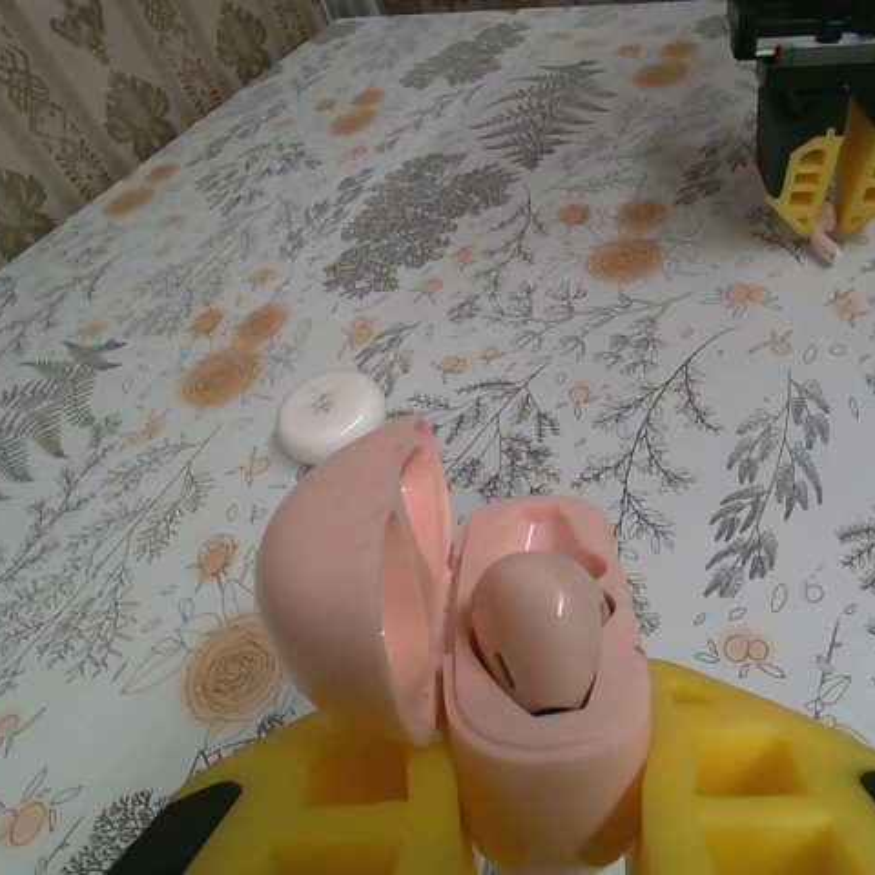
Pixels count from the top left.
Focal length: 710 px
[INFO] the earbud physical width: 1.3 cm
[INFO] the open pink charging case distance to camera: 6.1 cm
